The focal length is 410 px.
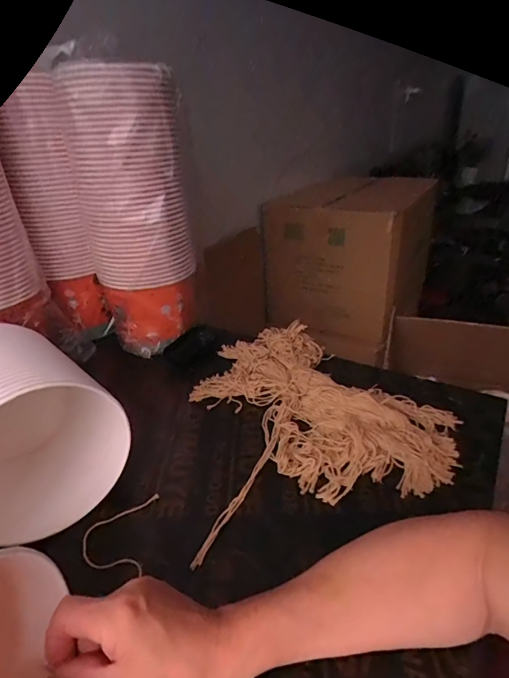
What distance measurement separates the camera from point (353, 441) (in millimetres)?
473

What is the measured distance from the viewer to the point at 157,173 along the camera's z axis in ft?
1.928

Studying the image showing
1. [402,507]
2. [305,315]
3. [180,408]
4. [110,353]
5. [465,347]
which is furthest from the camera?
[305,315]

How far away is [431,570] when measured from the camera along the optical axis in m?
0.291

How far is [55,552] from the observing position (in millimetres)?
386

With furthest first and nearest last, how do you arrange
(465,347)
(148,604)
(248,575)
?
(465,347)
(248,575)
(148,604)

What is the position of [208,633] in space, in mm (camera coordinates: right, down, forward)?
(-31, 201, 277)

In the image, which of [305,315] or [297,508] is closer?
[297,508]

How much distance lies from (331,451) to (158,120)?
1.615 ft

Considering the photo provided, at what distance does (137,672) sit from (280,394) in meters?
0.363

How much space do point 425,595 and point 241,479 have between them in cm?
22.3

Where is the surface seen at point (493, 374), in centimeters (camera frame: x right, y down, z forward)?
(65.0, 9.5, 110.7)

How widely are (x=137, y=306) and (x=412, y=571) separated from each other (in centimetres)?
52.3

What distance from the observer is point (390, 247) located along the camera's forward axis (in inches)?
42.32

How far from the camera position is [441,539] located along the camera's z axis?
304 mm

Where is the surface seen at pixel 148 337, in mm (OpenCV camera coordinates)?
(-177, -3, 676)

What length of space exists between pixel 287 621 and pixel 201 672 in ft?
0.209

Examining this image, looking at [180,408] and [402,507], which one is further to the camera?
[180,408]

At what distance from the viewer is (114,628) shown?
0.855ft

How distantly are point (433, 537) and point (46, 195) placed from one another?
0.692 meters

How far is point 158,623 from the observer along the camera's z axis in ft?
0.887

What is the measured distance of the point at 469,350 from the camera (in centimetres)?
109.8

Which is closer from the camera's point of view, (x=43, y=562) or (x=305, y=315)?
(x=43, y=562)
